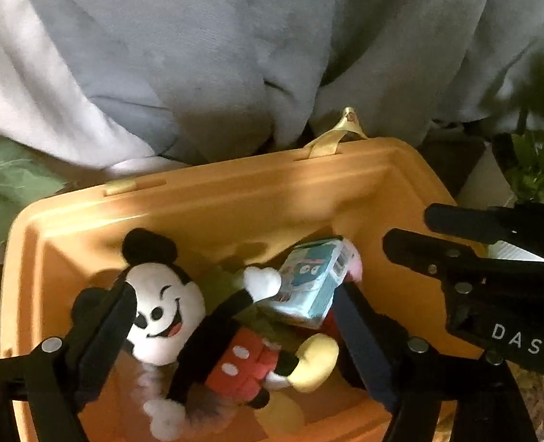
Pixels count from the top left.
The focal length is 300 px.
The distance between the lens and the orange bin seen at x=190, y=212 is 18.0 centimetres.
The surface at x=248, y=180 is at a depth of 18.2 centimetres.
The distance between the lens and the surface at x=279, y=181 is 19.1 centimetres.
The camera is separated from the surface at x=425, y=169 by 20.5 centimetres.
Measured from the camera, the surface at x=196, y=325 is 16.0 centimetres away.
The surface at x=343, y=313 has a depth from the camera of 10.5 centimetres.
